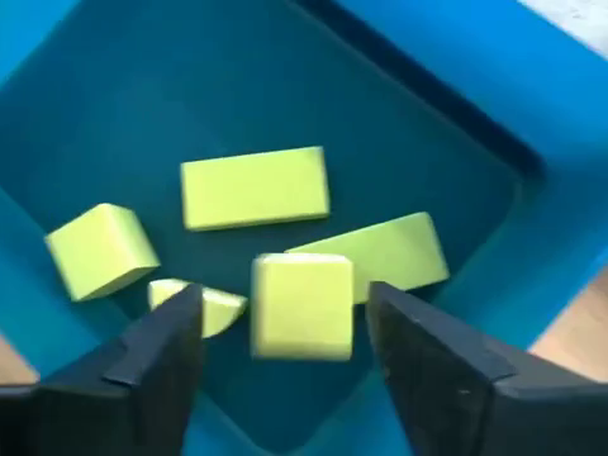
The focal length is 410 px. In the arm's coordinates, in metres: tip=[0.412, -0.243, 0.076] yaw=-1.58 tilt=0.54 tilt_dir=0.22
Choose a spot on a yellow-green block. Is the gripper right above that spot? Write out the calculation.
Yellow-green block: at (302, 305)
Spot straight below the gripper: (294, 298)
Gap right in the image ~ 0.002 m
Gap up in the image ~ -0.002 m
Image right, in the arm's axes = (cos(yaw), sin(yaw)) = (cos(-1.58), sin(-1.58)) = (-0.009, -1.000)
Image up, in the arm's axes = (-sin(yaw), cos(yaw)) = (1.000, -0.009)
Move = gap right * image right + gap up * image up = 0.002 * (-0.009, -1.000) + (-0.002) * (1.000, -0.009) = (-0.002, -0.002) m
New position = tip + move = (0.412, -0.243) + (-0.002, -0.002) = (0.410, -0.245) m
Distance to move = sqrt((-0.002)**2 + (-0.002)**2) = 0.003 m
Lined up (within 0.02 m)? 0.003 < 0.02, so yes
